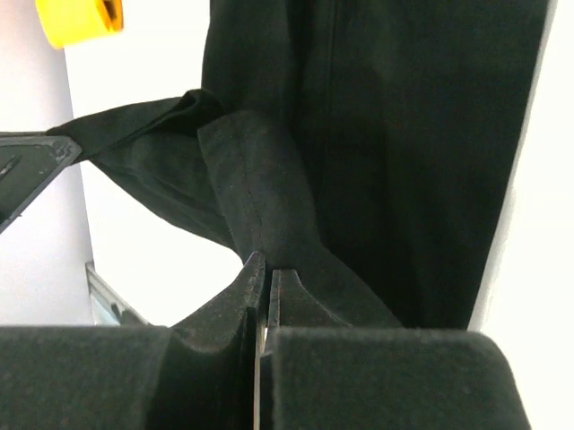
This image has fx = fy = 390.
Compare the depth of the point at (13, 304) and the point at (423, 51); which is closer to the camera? the point at (423, 51)
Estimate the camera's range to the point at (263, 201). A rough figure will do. around 189 millimetres
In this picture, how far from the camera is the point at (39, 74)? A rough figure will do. around 659 millimetres
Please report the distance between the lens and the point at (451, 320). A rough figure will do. around 223 millimetres
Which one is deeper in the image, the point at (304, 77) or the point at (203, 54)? the point at (203, 54)
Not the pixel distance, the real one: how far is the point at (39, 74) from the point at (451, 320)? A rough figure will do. around 741 millimetres
